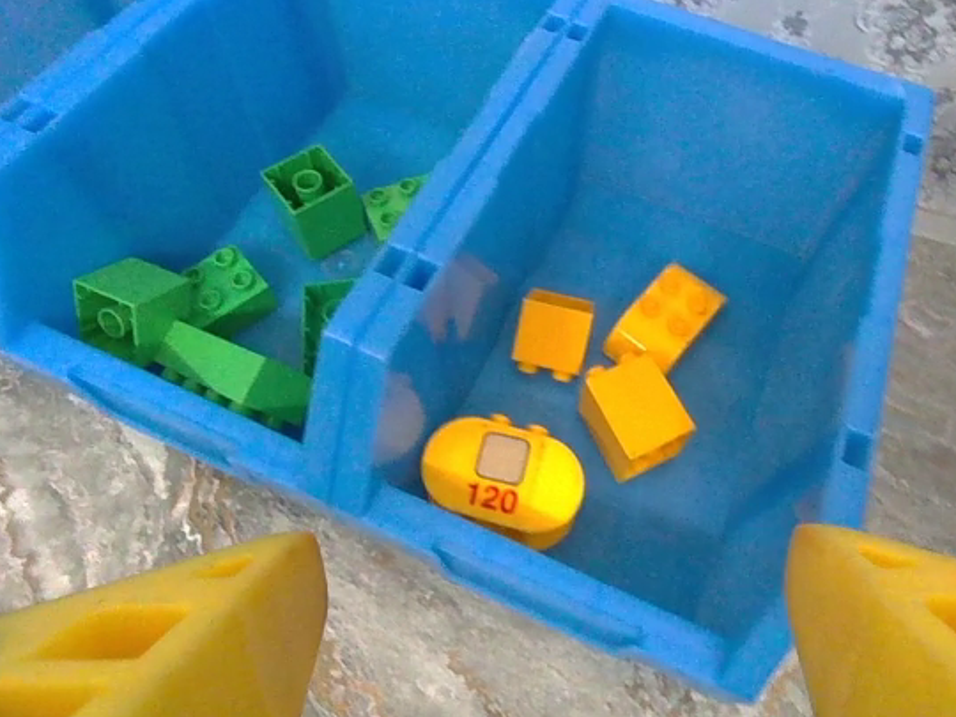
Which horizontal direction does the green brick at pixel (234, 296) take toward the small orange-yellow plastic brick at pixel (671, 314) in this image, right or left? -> Right
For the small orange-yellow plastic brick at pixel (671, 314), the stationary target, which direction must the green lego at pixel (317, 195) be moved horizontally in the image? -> Right
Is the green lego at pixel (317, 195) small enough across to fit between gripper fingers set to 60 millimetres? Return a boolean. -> True
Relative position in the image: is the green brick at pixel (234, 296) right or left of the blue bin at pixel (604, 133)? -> Left
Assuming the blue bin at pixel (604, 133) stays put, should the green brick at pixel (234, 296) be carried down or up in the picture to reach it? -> Up
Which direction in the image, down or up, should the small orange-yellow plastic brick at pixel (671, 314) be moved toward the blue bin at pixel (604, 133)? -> Up
